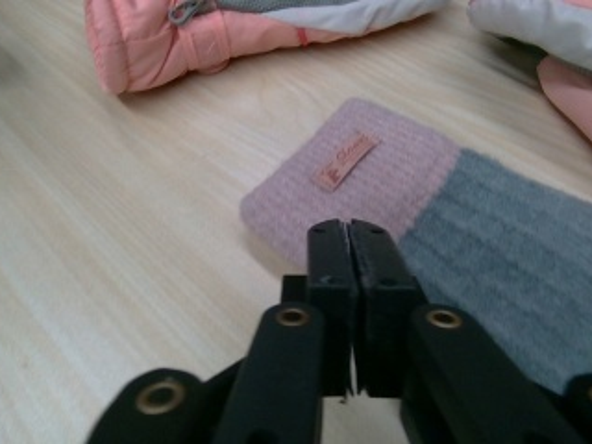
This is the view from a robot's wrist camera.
* **real distance pixel (304, 389) to the grey-and-pink knit mitten at (431, 198):** 0.110 meters
* **the grey-and-pink knit mitten at (431, 198) distance from lens:** 0.147 meters
* **camera depth of pixel (504, 154):** 0.175 meters
* **viewer distance to pixel (546, 69):** 0.182 meters
* **range pixel (369, 172) to pixel (387, 50):** 0.093 meters
* **pixel (369, 172) depth:** 0.158 meters
* **lens-to-pixel (500, 276) distance:** 0.123 meters
* **distance camera to pixel (387, 50):** 0.213 meters
